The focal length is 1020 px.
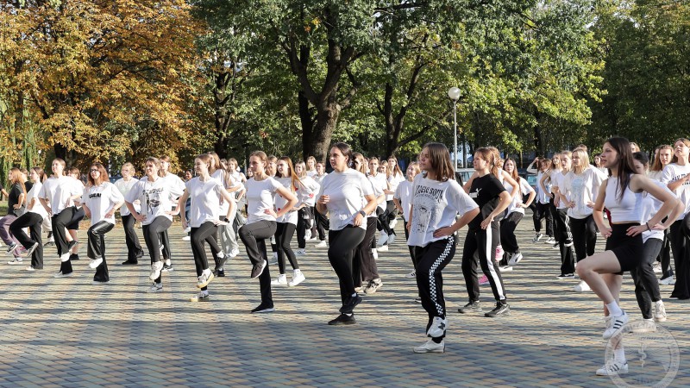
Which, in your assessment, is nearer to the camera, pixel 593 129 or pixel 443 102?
pixel 443 102

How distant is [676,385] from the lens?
6.82 metres

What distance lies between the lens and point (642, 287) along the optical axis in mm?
9375

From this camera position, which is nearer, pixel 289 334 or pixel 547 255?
pixel 289 334

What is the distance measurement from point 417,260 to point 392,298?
118 inches

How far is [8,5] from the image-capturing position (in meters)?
34.9

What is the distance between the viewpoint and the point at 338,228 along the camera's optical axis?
10297 millimetres

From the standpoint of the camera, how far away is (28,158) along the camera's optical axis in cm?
3703

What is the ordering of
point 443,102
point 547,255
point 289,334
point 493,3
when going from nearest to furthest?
point 289,334
point 547,255
point 493,3
point 443,102

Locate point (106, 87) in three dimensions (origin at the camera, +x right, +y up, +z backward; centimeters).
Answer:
(-808, 361, -3453)

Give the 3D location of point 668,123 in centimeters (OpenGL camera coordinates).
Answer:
(1565, 341, -4938)

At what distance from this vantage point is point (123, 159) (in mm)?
43625

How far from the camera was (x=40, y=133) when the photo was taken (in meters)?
36.3

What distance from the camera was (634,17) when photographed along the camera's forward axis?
5344 cm

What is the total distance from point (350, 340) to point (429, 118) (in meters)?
37.2

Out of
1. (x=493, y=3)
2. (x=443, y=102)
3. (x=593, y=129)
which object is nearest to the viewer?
(x=493, y=3)

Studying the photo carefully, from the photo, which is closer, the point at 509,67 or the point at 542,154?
the point at 509,67

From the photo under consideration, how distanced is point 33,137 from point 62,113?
1948 millimetres

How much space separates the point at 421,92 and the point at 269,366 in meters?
36.9

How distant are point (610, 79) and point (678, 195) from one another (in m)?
42.2

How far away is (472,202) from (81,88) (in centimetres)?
2839

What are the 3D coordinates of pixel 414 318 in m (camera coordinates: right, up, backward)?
(0.70, -1.26, -10.34)

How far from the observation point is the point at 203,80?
39906 millimetres
